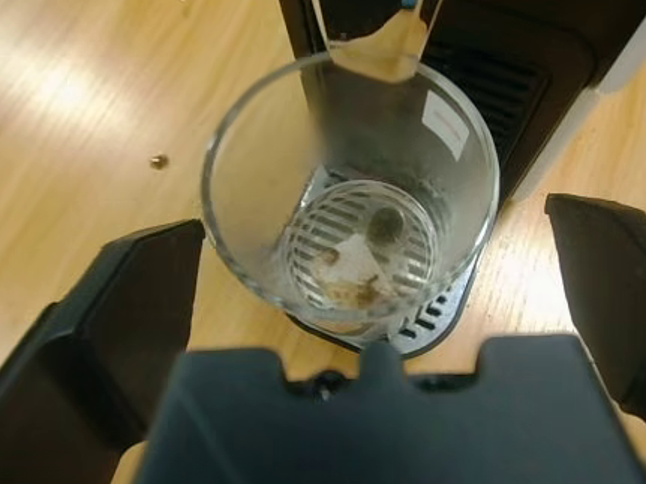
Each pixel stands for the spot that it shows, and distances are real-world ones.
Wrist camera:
* **the spot at (339, 225) ↔ the spot at (104, 141) distance:** 0.145 metres
* **more remote of the spot at (38, 358) and the spot at (327, 222):** the spot at (327, 222)
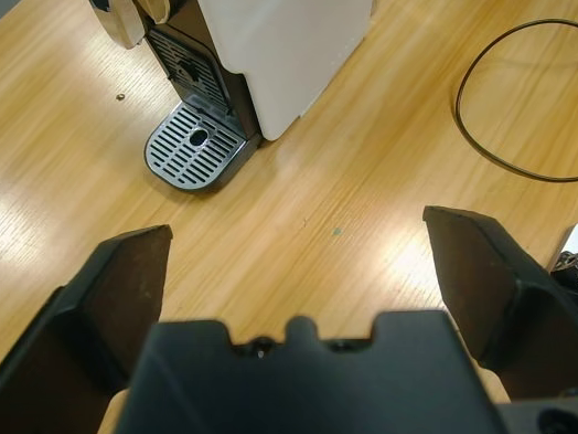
* **the spot at (253, 299) ↔ the drip tray at (195, 144) distance:** 0.158 metres
* **more remote of the spot at (253, 299) and the spot at (264, 399):** the spot at (253, 299)
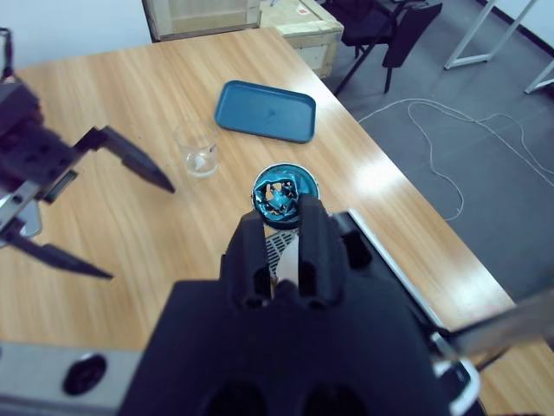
* **the blue tray at (266, 111) ↔ the spot at (191, 65) distance:** 0.246 metres
* **more remote of the spot at (295, 48) and the spot at (143, 39):** the spot at (295, 48)
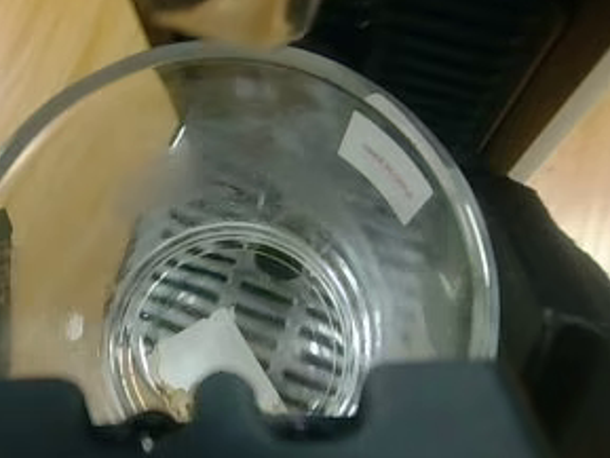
* **the spot at (568, 319) ↔ the spot at (425, 380) distance:** 0.033 metres
* **more remote of the spot at (568, 319) and the spot at (467, 49):** the spot at (467, 49)
